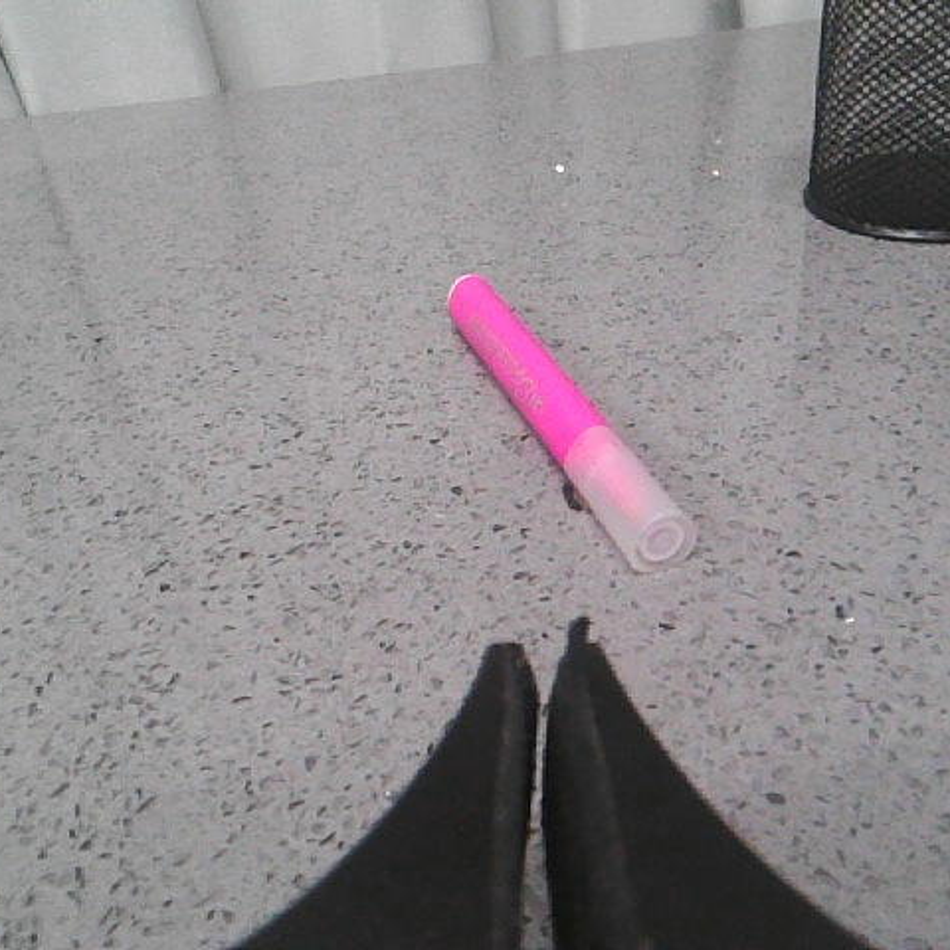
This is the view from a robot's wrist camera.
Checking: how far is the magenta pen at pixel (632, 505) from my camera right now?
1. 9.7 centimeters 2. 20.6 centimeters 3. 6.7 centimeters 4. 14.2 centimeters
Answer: 2
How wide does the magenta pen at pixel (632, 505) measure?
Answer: 1.5 centimeters
